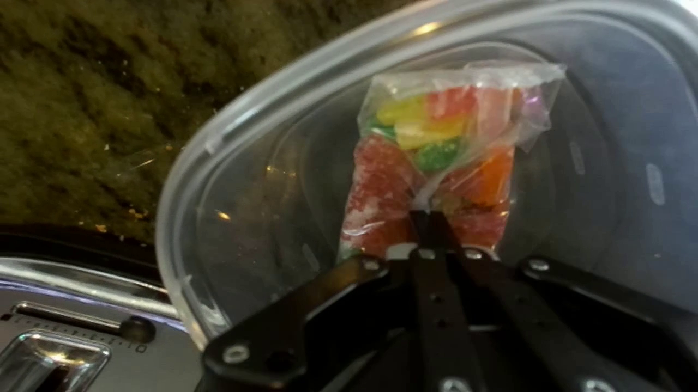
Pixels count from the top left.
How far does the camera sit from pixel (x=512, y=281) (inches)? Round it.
Estimated at 4 in.
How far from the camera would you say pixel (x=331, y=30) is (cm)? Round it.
Its depth is about 16 cm.
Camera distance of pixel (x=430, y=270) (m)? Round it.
About 0.12 m.
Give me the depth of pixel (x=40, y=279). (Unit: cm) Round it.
17 cm, roughly.
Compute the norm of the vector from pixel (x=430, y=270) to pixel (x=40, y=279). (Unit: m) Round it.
It comes to 0.16 m.
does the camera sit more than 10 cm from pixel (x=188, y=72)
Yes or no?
Yes
